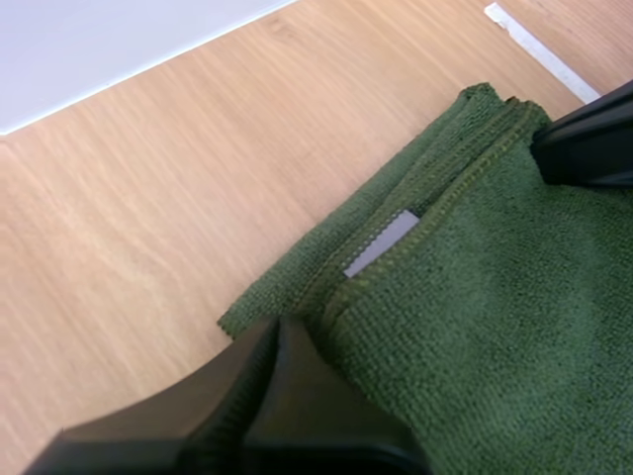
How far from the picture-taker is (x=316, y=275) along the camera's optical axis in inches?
5.43

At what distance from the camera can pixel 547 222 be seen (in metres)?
0.162

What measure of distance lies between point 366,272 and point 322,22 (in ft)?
0.450

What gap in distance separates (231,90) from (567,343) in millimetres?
172

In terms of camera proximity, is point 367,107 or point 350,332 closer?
point 350,332

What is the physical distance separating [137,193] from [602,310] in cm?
18.9

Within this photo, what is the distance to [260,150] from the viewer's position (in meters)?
0.164

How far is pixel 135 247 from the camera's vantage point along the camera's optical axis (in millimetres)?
143

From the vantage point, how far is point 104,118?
159 millimetres

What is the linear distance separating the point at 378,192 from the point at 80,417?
0.431 ft

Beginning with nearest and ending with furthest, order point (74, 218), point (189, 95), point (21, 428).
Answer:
point (21, 428)
point (74, 218)
point (189, 95)

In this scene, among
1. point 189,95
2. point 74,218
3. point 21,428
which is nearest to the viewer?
point 21,428

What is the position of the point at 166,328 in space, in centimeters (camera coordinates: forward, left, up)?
(13.4, 5.5, -3.3)

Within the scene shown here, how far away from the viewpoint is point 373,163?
0.169 meters

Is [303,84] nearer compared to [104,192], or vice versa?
[104,192]

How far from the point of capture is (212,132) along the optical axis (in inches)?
6.44

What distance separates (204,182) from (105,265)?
0.157 feet

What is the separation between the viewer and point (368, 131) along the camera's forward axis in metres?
0.174

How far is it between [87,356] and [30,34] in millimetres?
143

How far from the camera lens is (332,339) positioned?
12.3 centimetres

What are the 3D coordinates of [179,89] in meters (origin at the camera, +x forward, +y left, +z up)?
(0.169, 0.063, 0.064)

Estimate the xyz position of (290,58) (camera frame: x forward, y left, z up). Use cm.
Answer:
(18.3, 1.6, 8.4)

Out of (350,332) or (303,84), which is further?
(303,84)
